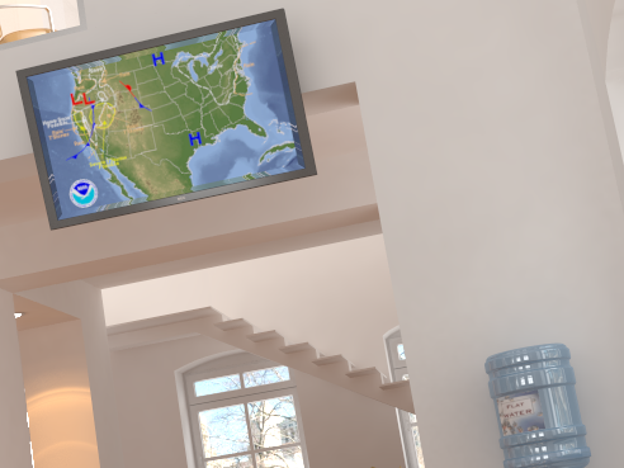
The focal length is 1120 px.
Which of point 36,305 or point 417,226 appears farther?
point 36,305

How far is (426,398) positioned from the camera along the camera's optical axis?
529cm

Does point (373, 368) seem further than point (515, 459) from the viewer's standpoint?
Yes

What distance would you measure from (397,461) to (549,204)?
6.62m

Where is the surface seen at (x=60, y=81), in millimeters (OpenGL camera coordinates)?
(-1263, 762, -5663)

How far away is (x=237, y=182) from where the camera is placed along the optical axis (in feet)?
18.3

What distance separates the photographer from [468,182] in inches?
216

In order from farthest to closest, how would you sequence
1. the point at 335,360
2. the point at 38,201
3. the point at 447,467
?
the point at 335,360 > the point at 38,201 > the point at 447,467

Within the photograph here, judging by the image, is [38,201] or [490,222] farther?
[38,201]

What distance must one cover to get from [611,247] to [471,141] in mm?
839

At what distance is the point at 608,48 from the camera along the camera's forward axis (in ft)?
16.2

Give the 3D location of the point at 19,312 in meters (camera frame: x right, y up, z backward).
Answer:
(-2.53, -0.68, -9.63)

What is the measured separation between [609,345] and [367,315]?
22.1 ft

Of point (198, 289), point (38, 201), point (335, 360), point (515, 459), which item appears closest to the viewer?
point (515, 459)

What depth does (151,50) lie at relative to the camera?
5.61 meters

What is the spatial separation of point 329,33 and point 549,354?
2008 millimetres

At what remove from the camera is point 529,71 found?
218 inches

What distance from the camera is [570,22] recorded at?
556 cm

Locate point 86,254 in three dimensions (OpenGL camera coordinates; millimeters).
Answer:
(-1675, -151, -8324)

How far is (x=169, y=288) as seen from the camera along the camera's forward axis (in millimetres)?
12300

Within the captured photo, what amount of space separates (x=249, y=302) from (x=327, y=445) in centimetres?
176

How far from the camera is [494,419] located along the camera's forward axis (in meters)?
5.22

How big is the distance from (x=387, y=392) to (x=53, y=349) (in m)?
3.25
